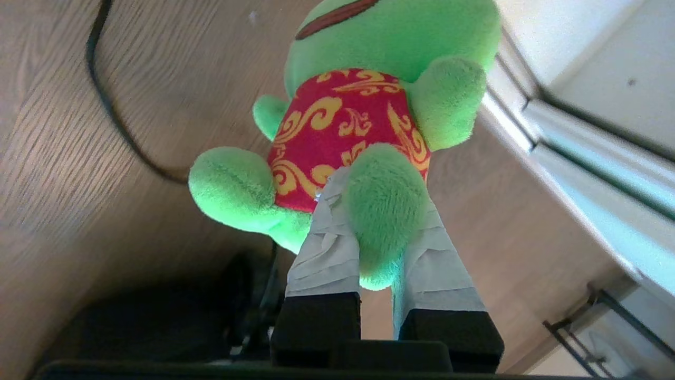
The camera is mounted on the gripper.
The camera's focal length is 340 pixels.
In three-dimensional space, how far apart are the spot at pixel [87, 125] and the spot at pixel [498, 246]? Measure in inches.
45.0 inches
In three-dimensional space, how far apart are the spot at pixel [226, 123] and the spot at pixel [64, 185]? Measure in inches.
9.2 inches
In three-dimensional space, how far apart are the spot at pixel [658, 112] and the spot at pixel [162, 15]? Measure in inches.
26.8 inches
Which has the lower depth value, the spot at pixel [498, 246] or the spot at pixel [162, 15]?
the spot at pixel [162, 15]
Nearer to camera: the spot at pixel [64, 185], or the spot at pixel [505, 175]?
the spot at pixel [64, 185]
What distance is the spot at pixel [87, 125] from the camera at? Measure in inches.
17.3 inches
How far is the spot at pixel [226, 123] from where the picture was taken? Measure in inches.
20.4 inches
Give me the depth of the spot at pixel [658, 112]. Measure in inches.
19.3 inches
